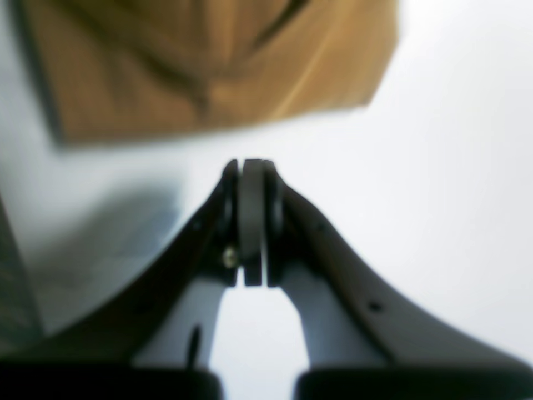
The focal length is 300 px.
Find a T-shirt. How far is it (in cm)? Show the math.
Location: (206, 71)
Edge pixels: (41, 71), (384, 71)
Span in pixels = 384 - 41 = 343 px
Physical span ≈ 16.0 cm
Depth = focal length * physical span / span in pixels = 300 * 16.0 / 343 = 14.0 cm
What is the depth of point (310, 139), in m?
0.158
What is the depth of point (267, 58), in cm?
14.0
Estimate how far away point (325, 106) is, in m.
0.151
